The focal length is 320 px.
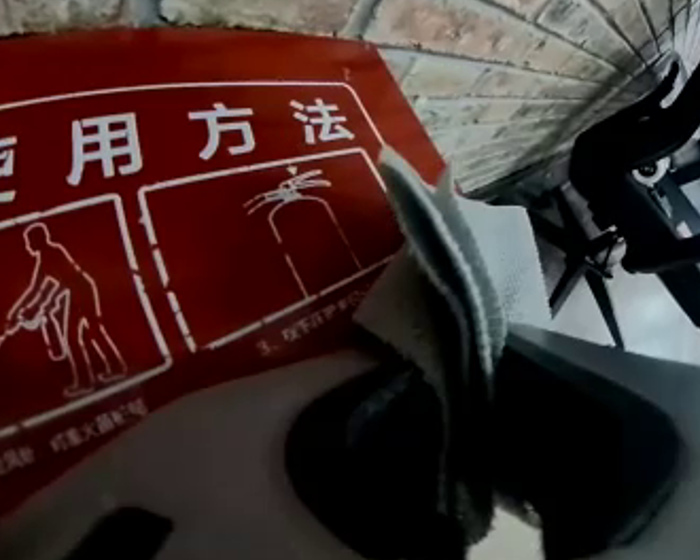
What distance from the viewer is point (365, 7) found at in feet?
0.479

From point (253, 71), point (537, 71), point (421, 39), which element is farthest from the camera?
point (537, 71)

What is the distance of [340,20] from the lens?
0.151 metres

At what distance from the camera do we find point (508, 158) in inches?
27.94

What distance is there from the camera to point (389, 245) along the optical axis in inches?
4.66

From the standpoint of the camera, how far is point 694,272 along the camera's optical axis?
0.436 m

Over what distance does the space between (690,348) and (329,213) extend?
204.9 centimetres

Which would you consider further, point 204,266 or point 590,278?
point 590,278

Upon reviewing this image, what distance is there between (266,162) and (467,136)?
417 mm

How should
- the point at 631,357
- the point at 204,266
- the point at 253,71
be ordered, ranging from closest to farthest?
the point at 631,357 → the point at 204,266 → the point at 253,71

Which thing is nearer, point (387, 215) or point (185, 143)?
point (185, 143)

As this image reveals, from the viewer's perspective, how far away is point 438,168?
0.472 feet

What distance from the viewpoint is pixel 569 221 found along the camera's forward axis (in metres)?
0.907

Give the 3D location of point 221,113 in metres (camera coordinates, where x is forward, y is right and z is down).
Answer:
(0.105, -0.048, -0.054)

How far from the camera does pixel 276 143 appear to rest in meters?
0.112

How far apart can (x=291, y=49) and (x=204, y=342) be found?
0.408 ft

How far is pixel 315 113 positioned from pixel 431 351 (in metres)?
0.100

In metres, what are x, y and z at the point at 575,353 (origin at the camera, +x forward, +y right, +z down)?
(0.070, 0.054, 0.022)

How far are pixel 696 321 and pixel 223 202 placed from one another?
2.927 ft

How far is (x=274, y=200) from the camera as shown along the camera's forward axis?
0.106 metres

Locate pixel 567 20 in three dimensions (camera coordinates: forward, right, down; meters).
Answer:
(0.215, 0.228, -0.281)

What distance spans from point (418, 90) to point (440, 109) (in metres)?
0.063

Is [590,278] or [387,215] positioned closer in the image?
[387,215]
